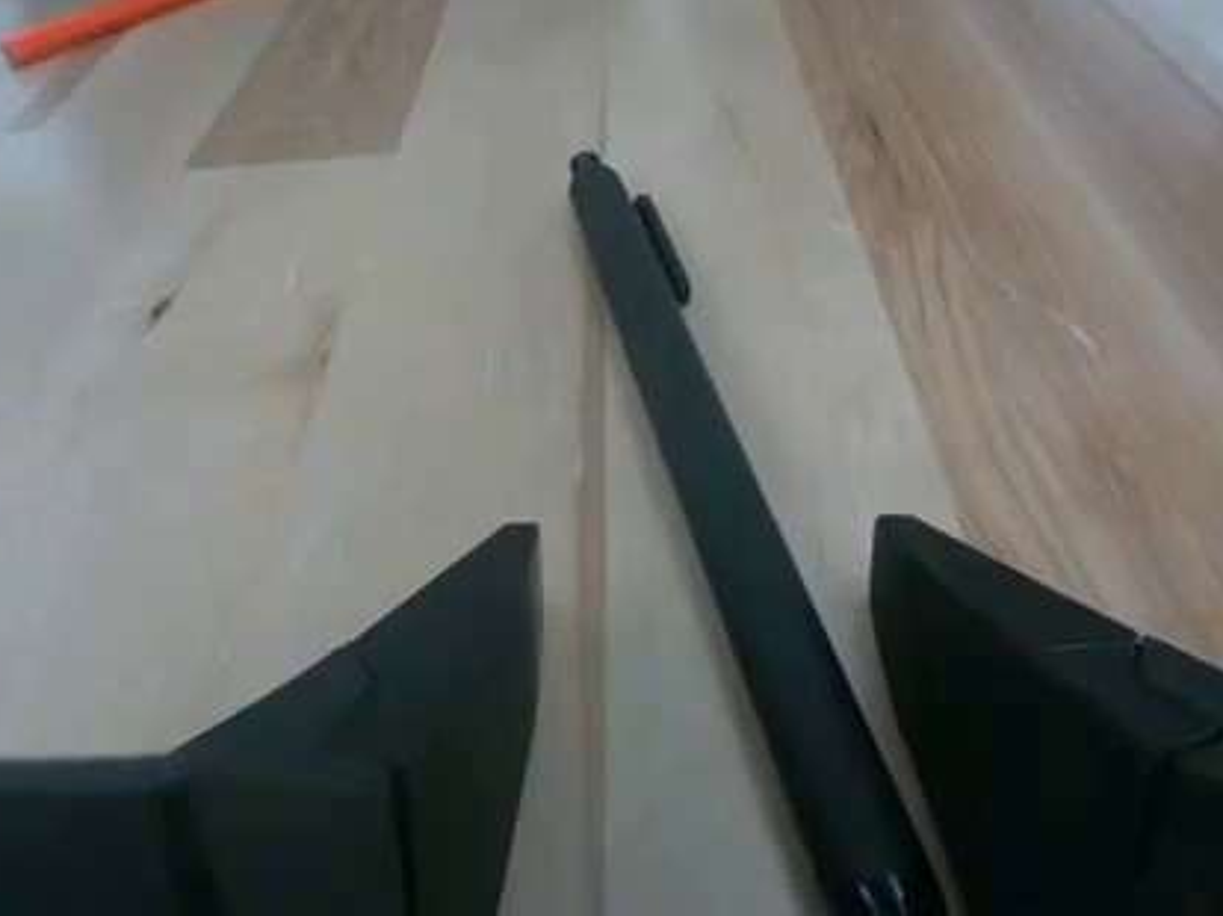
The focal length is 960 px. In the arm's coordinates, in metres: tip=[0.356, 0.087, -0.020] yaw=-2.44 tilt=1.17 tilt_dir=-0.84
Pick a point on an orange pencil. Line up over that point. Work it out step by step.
Orange pencil: pixel (98, 19)
Where the gripper would land: (709, 569)
Offset right in the image ≈ -0.154 m
Offset up in the image ≈ 0.189 m
Image right, in the arm's axes = (cos(yaw), sin(yaw)) = (cos(-2.44), sin(-2.44)) = (-0.764, -0.645)
Image up, in the arm's axes = (-sin(yaw), cos(yaw)) = (0.645, -0.764)
Move = offset right × image right + offset up × image up = -0.154 × (-0.764, -0.645) + 0.189 × (0.645, -0.764) = (0.240, -0.045) m
Target = tip + move = (0.356, 0.087) + (0.240, -0.045) = (0.596, 0.042) m
Length of the move = √(0.240² + (-0.045)²) = 0.244 m
Lined up before moving (within 0.02 m)? 0.244 ≥ 0.02, so no
